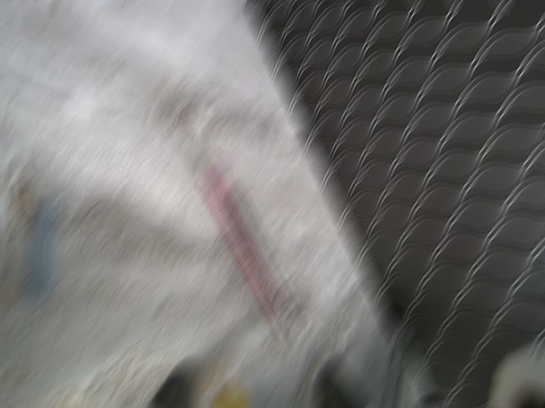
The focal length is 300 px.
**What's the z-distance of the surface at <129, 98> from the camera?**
25.7 centimetres.

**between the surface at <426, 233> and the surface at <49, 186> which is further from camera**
The surface at <426, 233>.

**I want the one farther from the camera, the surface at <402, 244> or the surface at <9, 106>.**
The surface at <402, 244>.

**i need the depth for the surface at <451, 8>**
49.0 centimetres.

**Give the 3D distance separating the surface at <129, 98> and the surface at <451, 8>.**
50.0 centimetres.

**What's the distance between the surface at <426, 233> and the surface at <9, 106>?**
57.1 centimetres.

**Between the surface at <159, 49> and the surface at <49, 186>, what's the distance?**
19.9 centimetres.

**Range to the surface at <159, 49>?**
31.7 centimetres.

